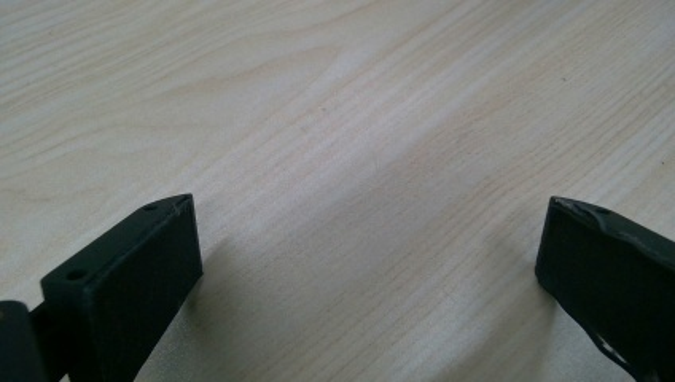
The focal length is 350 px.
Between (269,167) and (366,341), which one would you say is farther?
(269,167)

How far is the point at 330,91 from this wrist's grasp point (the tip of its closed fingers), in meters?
0.05

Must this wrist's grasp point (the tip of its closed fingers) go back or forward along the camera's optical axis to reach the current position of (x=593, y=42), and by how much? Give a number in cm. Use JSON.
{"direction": "forward", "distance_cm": 2.1}

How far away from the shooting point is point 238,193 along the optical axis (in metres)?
0.11

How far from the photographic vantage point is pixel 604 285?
2.69 inches

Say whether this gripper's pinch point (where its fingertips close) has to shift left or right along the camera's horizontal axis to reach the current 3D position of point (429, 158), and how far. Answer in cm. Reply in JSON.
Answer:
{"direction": "right", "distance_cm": 2.0}

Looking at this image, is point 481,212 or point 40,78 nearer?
point 481,212

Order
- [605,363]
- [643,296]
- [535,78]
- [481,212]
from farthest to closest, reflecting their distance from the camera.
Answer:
[535,78] → [481,212] → [605,363] → [643,296]

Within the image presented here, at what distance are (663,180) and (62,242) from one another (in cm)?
18.6

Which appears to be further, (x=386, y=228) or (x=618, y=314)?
(x=386, y=228)

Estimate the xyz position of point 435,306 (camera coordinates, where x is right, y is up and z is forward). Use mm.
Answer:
(26, -31, 93)

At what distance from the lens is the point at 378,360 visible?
0.289 ft

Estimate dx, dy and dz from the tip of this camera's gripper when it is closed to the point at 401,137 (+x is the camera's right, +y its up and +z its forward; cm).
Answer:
(1.2, 2.6, 0.3)

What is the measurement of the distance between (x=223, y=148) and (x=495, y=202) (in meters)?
0.09

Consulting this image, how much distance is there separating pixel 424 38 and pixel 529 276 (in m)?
0.10

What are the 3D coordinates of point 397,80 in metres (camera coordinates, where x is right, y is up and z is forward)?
(0.022, 0.041, 0.127)

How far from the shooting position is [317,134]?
0.386 ft

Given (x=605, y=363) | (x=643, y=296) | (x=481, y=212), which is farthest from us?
(x=481, y=212)

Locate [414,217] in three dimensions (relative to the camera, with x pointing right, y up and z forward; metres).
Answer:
(0.023, -0.008, 0.104)

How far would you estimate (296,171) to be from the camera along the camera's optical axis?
11.2 cm

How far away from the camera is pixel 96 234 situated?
0.338ft

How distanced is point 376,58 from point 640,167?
0.10 m

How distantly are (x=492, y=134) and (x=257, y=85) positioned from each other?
0.280 ft

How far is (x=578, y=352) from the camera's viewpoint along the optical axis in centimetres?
8.8

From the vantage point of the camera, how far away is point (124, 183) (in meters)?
0.11

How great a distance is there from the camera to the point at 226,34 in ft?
0.46

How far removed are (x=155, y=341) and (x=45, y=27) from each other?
150mm
